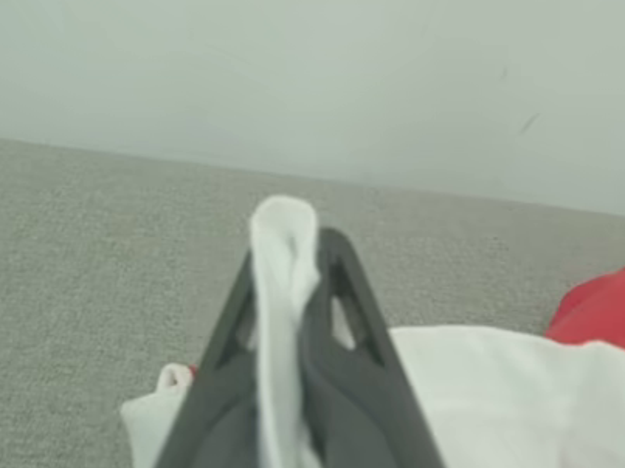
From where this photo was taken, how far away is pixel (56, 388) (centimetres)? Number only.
24.9
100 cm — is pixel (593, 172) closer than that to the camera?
Yes.
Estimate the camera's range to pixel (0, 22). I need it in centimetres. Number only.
52.2
